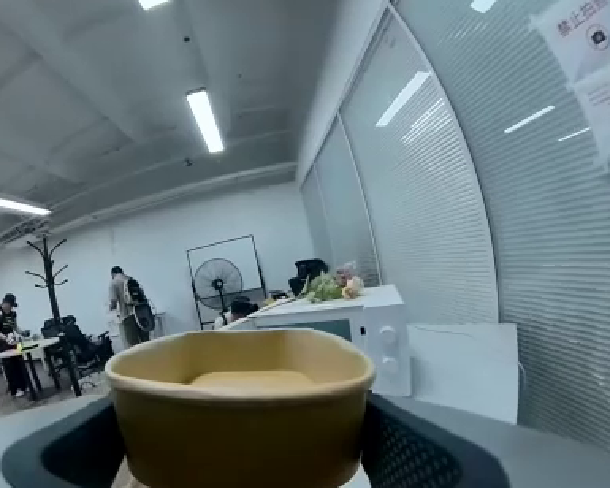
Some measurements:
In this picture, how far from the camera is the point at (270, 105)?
402 cm

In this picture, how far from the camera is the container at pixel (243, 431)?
7 cm

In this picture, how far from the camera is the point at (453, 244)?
139 cm

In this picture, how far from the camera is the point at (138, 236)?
428 cm

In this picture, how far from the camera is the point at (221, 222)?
462 cm

